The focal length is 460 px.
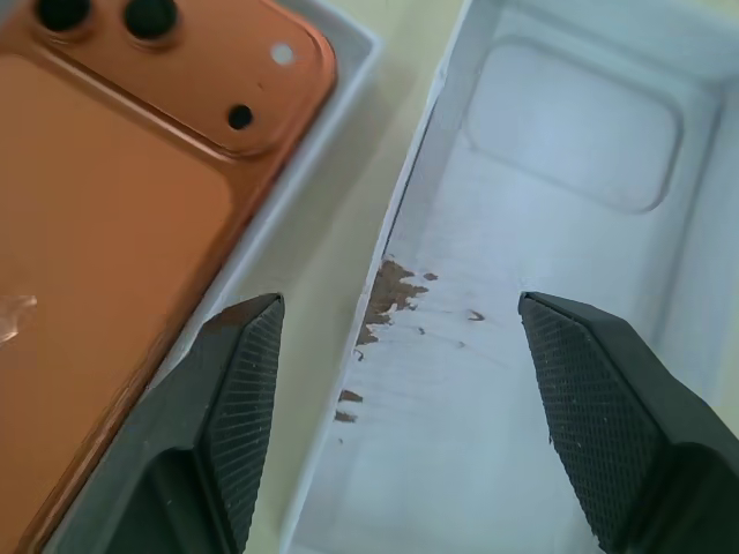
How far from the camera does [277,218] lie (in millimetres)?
142

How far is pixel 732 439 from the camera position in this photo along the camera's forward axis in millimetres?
57

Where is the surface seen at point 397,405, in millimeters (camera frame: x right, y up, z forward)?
(11, -40, 142)

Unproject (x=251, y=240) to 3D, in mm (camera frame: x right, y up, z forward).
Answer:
(-32, 10, 130)

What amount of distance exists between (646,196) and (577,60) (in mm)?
56

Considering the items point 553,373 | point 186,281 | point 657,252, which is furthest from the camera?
point 657,252

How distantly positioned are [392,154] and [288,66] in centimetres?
4.3

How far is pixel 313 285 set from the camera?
0.470 ft

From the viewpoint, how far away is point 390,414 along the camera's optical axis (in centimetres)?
14.1

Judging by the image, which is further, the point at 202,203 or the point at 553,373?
the point at 202,203

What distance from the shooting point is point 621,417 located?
6.5 cm

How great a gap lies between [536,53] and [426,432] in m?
0.138

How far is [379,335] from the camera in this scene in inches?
5.69

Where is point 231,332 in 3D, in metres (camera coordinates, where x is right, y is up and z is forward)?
(-0.022, -0.009, 0.076)

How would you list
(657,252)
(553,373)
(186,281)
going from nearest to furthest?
(553,373) < (186,281) < (657,252)

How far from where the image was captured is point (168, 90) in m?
0.125

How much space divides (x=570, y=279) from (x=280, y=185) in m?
0.103

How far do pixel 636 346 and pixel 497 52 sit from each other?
0.425 ft

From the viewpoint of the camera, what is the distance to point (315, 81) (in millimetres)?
129

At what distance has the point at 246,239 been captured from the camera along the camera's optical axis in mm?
128

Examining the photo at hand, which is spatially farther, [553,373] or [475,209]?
[475,209]

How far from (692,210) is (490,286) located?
0.085 meters
